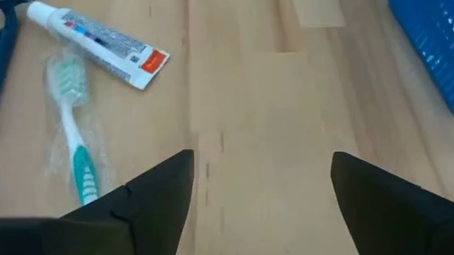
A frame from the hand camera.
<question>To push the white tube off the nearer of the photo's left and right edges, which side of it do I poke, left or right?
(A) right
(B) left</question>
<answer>A</answer>
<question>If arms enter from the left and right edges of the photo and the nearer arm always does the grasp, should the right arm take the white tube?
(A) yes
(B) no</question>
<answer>B</answer>
